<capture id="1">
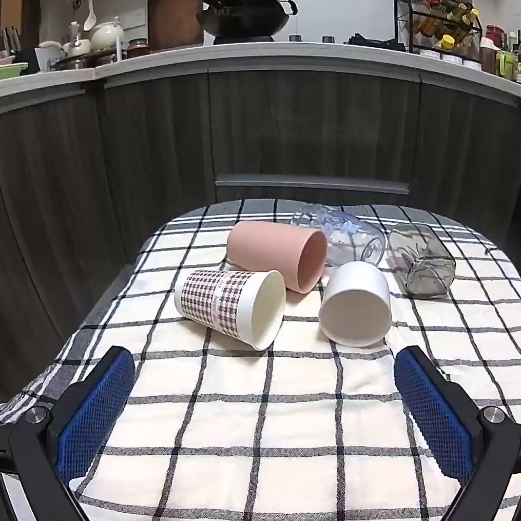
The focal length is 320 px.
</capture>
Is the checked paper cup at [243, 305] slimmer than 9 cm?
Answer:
Yep.
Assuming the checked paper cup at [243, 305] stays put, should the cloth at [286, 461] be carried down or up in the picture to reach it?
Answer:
Up.
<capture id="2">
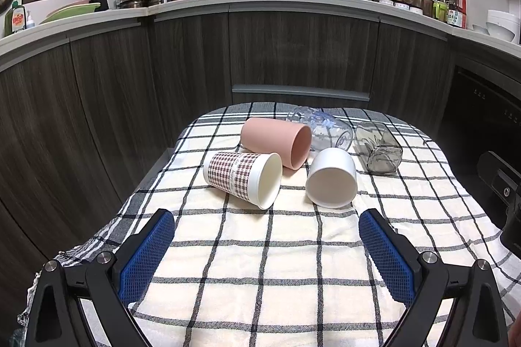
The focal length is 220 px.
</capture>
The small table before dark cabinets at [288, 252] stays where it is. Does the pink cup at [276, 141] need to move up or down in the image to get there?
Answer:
Down.
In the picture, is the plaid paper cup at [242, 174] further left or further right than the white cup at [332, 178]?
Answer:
Left.
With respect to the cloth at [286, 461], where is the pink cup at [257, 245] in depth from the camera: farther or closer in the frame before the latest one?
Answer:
Farther.
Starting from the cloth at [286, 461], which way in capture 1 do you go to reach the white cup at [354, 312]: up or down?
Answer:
Up.
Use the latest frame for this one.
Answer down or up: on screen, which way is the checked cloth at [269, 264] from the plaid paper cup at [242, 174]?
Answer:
Down.
